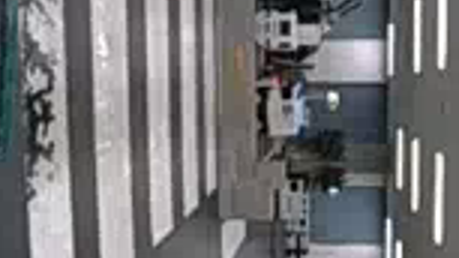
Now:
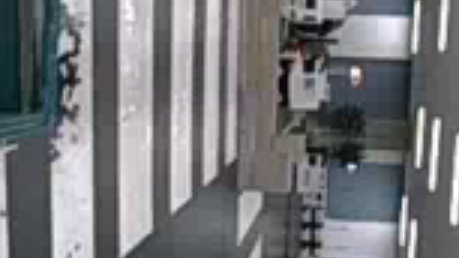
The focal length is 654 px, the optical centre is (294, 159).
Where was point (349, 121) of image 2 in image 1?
[329, 145]
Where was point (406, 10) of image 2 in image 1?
[380, 34]
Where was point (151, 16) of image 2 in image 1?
[125, 50]
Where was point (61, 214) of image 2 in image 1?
[40, 252]
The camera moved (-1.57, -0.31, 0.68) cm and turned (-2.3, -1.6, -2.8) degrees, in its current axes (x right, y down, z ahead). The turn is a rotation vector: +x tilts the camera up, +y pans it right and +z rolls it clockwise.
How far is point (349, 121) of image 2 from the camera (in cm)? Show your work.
Same point in image 1: (329, 145)
Lens distortion: small
Corrected for the turn = (329, 145) rotated by (2.3, 1.6, 2.8) degrees = (349, 121)
Disparity in x = 349 - 349 = 0 px, too small to triangulate
Depth by eye ≈ 1319.5 cm
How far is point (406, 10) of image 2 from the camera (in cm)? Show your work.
Same point in image 1: (380, 34)
Lens distortion: small
Corrected for the turn = (380, 34) rotated by (2.3, 1.6, 2.8) degrees = (406, 11)
Disparity in y = 11 - 10 = 1 px, too small to triangulate
Depth by eye ≈ 1282.0 cm
